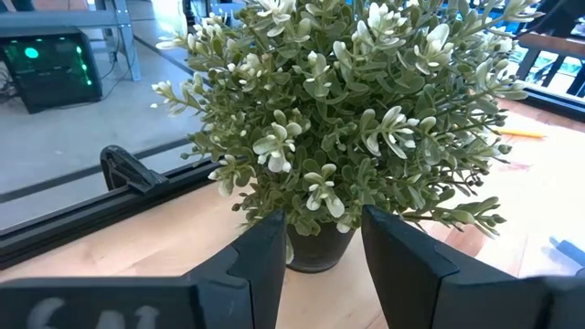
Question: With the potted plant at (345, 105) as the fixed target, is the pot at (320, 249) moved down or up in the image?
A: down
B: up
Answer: B

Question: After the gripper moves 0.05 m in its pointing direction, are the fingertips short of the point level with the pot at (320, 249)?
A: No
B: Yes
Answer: B

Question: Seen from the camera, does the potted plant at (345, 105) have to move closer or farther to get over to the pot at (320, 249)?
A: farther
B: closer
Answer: A

